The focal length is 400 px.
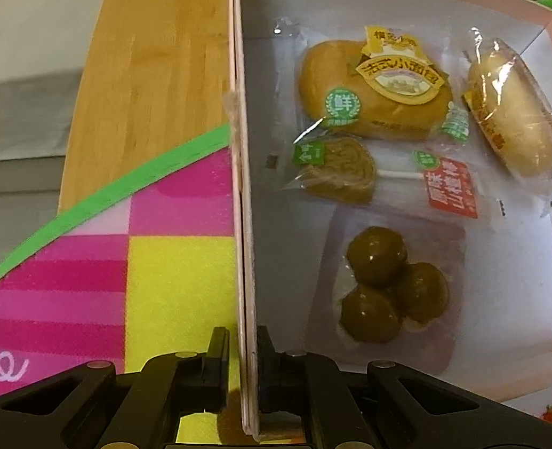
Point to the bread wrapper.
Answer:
[388,83]

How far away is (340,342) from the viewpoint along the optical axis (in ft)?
0.547

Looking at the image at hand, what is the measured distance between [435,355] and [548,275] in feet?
0.322

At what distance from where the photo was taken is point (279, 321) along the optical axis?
0.558ft

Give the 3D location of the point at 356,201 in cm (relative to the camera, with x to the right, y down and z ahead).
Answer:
(3.9, -1.2, 18.8)

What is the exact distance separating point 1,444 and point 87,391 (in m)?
0.025

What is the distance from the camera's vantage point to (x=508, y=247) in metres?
0.195

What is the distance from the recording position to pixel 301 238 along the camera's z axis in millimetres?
181

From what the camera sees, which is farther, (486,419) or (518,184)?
(518,184)

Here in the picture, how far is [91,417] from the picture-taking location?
6.9 cm

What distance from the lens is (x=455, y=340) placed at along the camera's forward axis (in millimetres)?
174

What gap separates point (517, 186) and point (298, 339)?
163 mm

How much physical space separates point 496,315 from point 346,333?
0.088 meters

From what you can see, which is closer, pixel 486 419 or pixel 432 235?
pixel 486 419

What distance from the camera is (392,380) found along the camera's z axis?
3.37 inches

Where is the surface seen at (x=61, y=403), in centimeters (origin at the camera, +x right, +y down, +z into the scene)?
(-4.8, 4.0, 7.3)

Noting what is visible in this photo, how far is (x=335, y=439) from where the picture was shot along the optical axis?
0.063 meters
